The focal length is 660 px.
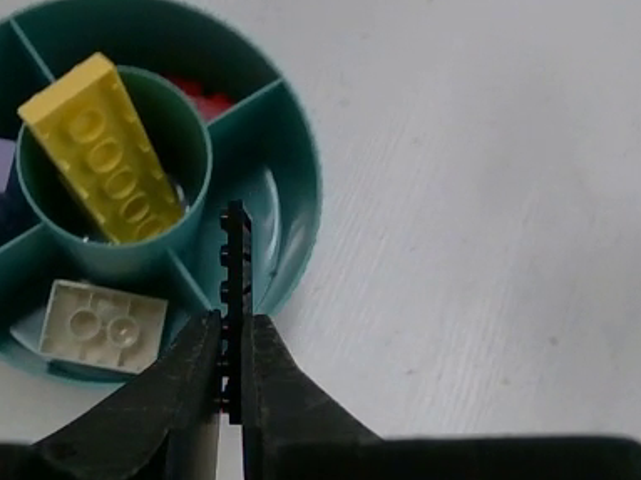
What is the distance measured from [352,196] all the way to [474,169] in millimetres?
73

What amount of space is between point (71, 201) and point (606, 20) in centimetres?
34.3

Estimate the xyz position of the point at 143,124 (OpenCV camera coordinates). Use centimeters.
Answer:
(-6.5, -4.2, 23.7)

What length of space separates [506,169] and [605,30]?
117 millimetres

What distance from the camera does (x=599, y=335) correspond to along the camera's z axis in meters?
0.372

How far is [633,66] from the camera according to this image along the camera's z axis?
0.416 meters

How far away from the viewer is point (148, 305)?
0.266 metres

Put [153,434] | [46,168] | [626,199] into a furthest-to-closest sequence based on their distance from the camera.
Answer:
[626,199], [46,168], [153,434]

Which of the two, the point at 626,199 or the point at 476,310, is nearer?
the point at 476,310

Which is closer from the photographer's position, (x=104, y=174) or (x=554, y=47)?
(x=104, y=174)

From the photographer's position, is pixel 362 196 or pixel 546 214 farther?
pixel 546 214

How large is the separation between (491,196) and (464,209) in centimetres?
1.8

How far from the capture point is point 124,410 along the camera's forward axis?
0.087m

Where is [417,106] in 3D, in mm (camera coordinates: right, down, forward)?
(53, -74, 374)

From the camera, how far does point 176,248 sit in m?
0.230

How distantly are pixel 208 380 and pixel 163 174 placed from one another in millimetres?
147

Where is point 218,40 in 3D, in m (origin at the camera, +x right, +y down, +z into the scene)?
(-0.041, -0.079, 0.259)

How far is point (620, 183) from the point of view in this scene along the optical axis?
39.6cm

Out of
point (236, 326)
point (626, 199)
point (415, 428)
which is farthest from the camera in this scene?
point (626, 199)

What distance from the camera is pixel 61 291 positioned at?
0.849ft

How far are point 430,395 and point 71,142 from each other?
0.222 metres

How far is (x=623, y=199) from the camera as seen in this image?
1.294ft

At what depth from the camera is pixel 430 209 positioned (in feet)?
1.190
